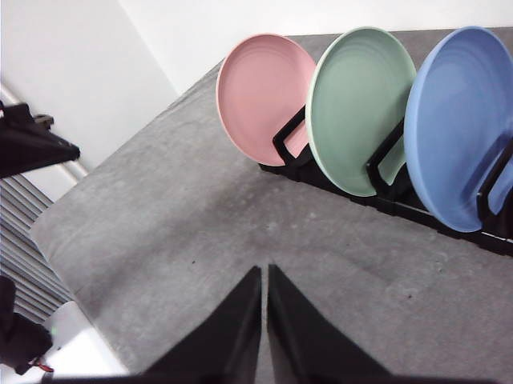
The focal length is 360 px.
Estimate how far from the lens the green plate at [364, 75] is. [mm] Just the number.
451

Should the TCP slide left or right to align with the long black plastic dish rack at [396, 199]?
right

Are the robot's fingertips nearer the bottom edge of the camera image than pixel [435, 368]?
no

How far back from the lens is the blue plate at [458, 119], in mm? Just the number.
388

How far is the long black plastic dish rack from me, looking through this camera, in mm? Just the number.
445

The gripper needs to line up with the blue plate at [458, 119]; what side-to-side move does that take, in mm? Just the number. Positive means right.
209

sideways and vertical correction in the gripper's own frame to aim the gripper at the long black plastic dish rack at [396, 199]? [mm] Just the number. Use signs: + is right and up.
(163, -99)

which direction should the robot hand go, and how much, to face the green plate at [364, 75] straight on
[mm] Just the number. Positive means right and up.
(126, 43)

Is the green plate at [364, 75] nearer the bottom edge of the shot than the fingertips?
no

